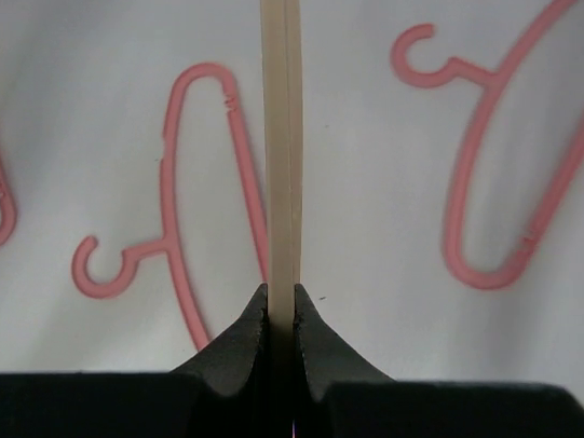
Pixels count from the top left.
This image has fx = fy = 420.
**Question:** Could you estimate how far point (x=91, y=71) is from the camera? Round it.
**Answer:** 54 centimetres

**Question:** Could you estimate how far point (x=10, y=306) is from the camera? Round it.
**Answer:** 48 centimetres

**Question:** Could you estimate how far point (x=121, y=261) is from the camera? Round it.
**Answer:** 47 centimetres

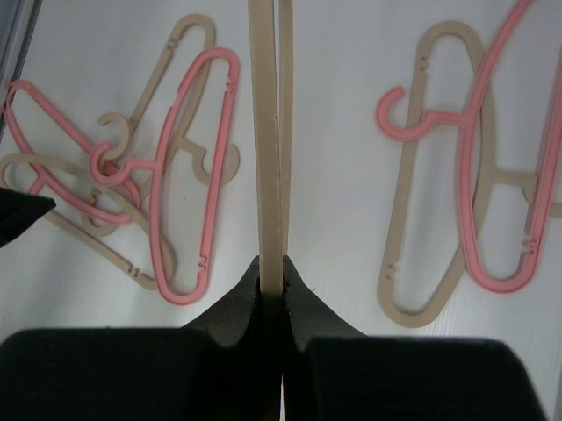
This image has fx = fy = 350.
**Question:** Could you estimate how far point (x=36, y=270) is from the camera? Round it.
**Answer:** 61 centimetres

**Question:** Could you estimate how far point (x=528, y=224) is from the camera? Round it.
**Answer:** 42 centimetres

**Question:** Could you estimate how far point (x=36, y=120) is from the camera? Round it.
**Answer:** 66 centimetres

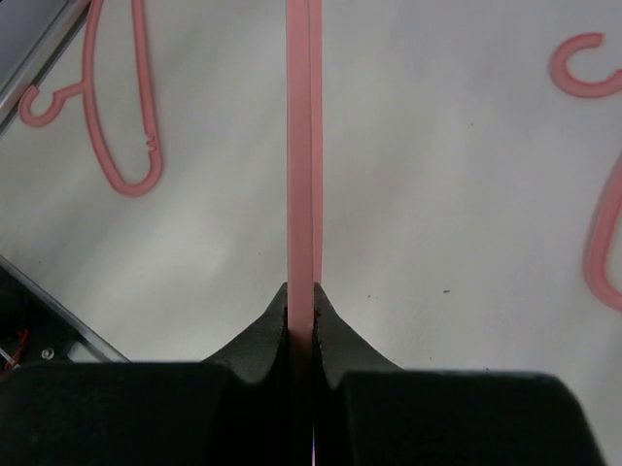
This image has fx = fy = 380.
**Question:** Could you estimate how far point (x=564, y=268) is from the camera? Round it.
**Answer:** 36 centimetres

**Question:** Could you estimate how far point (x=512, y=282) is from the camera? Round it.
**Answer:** 37 centimetres

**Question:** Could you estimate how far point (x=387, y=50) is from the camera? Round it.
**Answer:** 47 centimetres

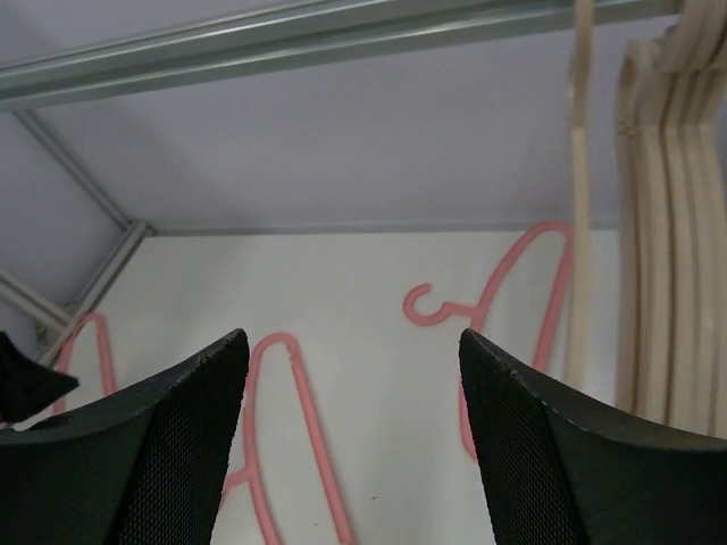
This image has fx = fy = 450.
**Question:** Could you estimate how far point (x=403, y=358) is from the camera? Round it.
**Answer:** 66 centimetres

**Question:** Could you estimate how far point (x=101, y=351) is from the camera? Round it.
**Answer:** 84 centimetres

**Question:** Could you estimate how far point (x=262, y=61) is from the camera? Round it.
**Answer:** 28 centimetres

